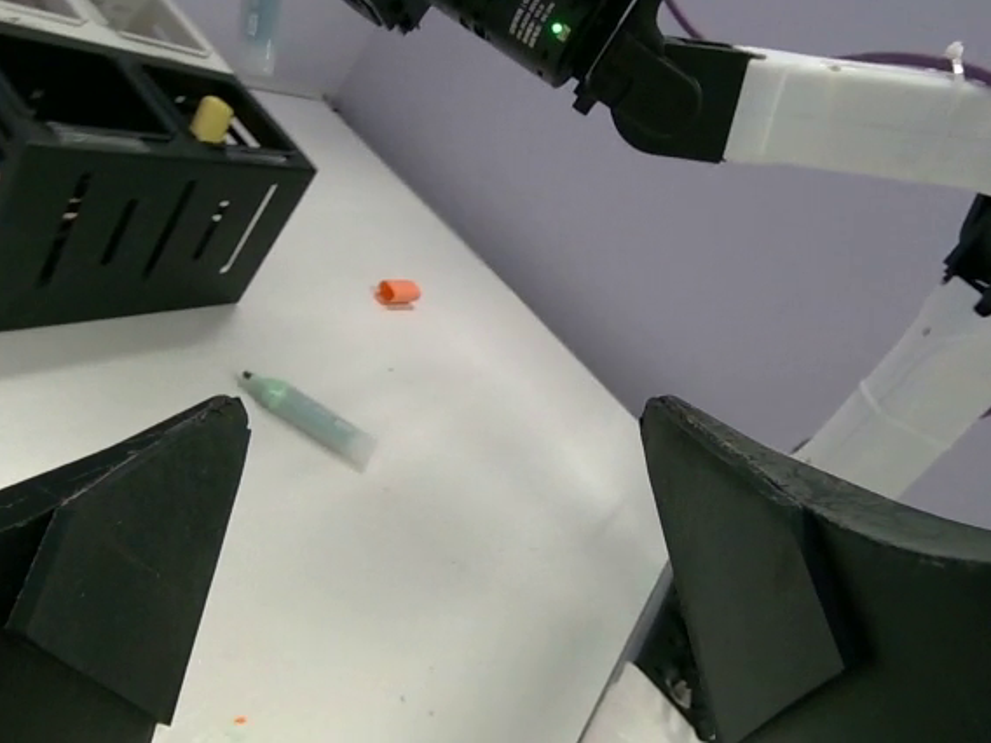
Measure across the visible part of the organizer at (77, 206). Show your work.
True size ≈ 16.3 cm
Opposite edges: (66, 322), (128, 53)
Apparent size = √((128 − 66)² + (322 − 53)²) = 276 px
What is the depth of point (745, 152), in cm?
36.1
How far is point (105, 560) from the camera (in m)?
0.095
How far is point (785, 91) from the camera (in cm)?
34.8
